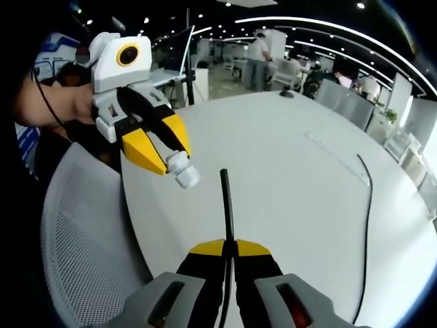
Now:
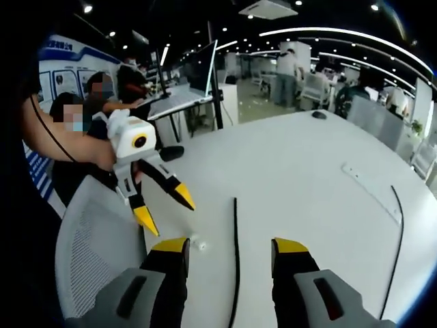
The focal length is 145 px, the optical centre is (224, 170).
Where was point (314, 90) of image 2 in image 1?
[286, 75]
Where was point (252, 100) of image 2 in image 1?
[222, 85]
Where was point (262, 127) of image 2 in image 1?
[231, 103]
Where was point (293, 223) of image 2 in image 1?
[263, 175]
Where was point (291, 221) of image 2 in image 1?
[260, 173]
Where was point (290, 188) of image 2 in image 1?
[258, 148]
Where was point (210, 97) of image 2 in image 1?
[184, 76]
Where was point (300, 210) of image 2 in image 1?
[268, 165]
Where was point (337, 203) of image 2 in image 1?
[303, 161]
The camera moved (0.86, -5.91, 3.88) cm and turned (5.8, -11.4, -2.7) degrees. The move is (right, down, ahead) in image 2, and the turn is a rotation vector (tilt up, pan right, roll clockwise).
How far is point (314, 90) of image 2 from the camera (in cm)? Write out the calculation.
Same point in image 1: (286, 75)
Lens distortion: too large to triangulate
Estimated depth ≈ 206.4 cm
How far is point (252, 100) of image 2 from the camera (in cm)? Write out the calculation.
Same point in image 1: (222, 85)
Lens distortion: too large to triangulate
Estimated depth ≈ 353.9 cm
